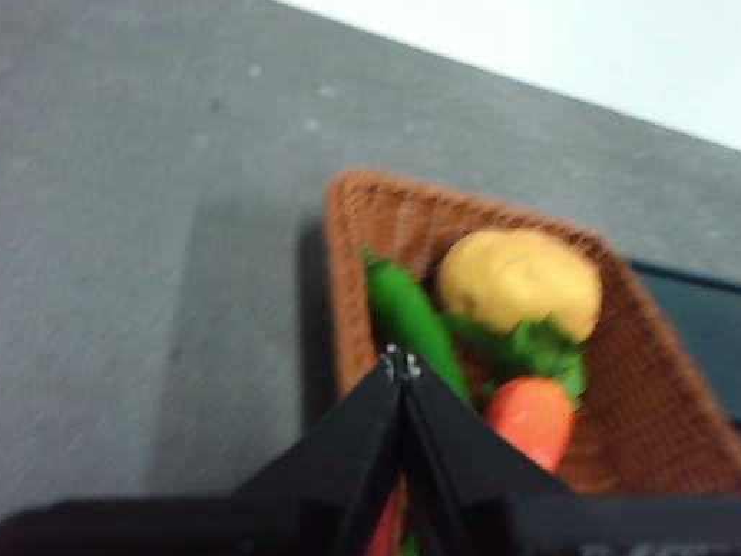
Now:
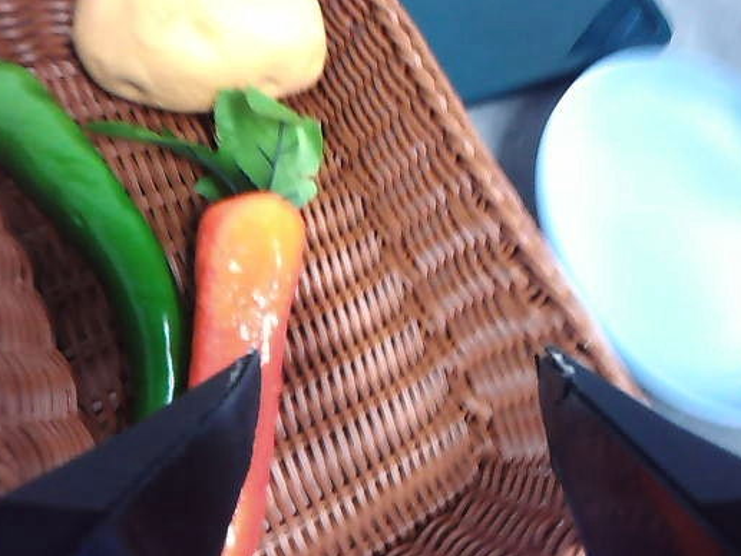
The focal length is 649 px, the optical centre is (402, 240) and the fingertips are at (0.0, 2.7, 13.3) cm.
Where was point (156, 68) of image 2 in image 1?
[490, 293]
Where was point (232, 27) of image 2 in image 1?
[547, 278]
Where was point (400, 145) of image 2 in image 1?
[642, 406]
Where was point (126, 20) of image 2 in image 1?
[482, 259]
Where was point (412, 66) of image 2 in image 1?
[659, 348]
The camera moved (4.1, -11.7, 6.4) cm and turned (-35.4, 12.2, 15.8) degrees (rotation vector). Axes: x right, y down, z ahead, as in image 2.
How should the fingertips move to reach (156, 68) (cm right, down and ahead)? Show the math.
Match in image 1: (490, 293)
Lens distortion: small
Without the rotation = (490, 293) rotated by (35.4, -12.2, -15.8) degrees = (301, -151)
Shift in y = -151 − 68 = -219 px
Pixels from centre = -151 − 240 = -391 px
Depth = (focal length × move down − pixels from centre × move ahead) / shift = (649 × (-11.7) − (-391) × 6.4) / (-219) = (-7593.3 − (-2502.4)) / (-219) = -5090.9 / (-219) = 23.2 cm
Right of the camera = (x − centre x) × depth / focal length = (156 − 402) × 23.2 / 649 = -8.8 cm
Down from the camera = (y − centre y) × depth / focal length = (68 − 240) × 23.2 / 649 = -6.1 cm
Offset = (right, down, depth) − fingertips = (-8.8, -6.1, 23.2) − (0.0, 2.7, 13.3) = (-8.8, -8.8, 9.9) cm
Would the fingertips close on that exact spot? no
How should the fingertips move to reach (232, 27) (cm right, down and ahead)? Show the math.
Match in image 1: (547, 278)
Lens distortion: small
Without the rotation = (547, 278) rotated by (35.4, -12.2, -15.8) degrees = (360, -188)
Shift in y = -188 − 27 = -215 px
Pixels from centre = -188 − 240 = -428 px
Depth = (focal length × move down − pixels from centre × move ahead) / shift = (649 × (-11.7) − (-428) × 6.4) / (-215) = (-7593.3 − (-2739.2)) / (-215) = -4854.1 / (-215) = 22.6 cm
Right of the camera = (x − centre x) × depth / focal length = (232 − 402) × 22.6 / 649 = -5.9 cm
Down from the camera = (y − centre y) × depth / focal length = (27 − 240) × 22.6 / 649 = -7.4 cm
Offset = (right, down, depth) − fingertips = (-5.9, -7.4, 22.6) − (0.0, 2.7, 13.3) = (-5.9, -10.1, 9.3) cm
Would the fingertips close on that exact spot? no
